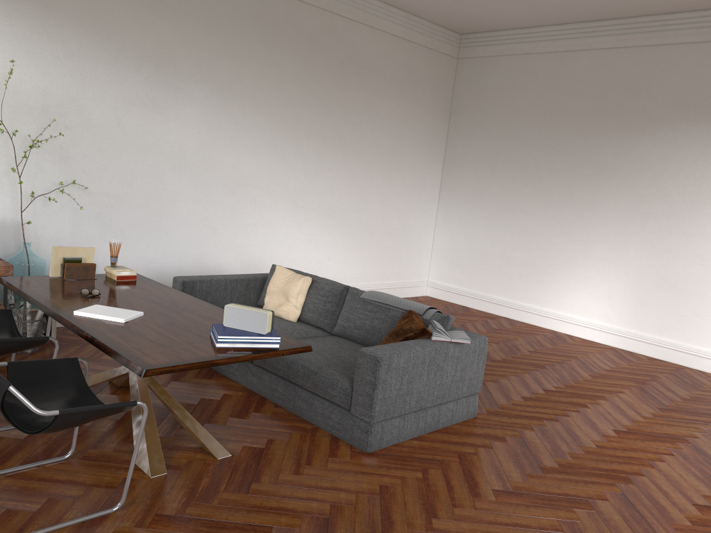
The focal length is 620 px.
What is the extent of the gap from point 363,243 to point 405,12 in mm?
3161

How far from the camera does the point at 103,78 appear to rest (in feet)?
18.9

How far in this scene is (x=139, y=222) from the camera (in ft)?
20.6

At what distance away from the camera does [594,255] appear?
25.9 ft

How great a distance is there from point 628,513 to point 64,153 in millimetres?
5358

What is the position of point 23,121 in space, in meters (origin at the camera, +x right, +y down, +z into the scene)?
(-2.89, -1.38, 5.36)

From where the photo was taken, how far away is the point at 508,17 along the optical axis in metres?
8.01

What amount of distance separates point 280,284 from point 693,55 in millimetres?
5376

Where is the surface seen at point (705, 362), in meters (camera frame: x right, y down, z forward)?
(3.97, 0.94, 7.00)

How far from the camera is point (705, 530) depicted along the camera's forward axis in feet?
11.3

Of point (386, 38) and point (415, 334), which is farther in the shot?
point (386, 38)

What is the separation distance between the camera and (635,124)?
7.47 m

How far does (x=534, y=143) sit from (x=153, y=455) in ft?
22.2

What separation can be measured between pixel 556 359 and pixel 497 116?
3815mm

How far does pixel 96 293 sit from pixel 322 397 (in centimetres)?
167

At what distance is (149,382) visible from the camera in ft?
12.7

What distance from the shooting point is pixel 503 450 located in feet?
13.8

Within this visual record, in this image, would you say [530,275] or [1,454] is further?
[530,275]

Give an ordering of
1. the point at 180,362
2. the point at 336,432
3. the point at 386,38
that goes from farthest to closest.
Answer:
1. the point at 386,38
2. the point at 336,432
3. the point at 180,362

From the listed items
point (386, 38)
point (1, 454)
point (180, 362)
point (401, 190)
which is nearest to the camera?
point (180, 362)

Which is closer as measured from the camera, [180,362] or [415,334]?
[180,362]

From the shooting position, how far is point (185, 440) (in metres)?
3.82

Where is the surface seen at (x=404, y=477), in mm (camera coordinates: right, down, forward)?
(291, 1176, 3657)
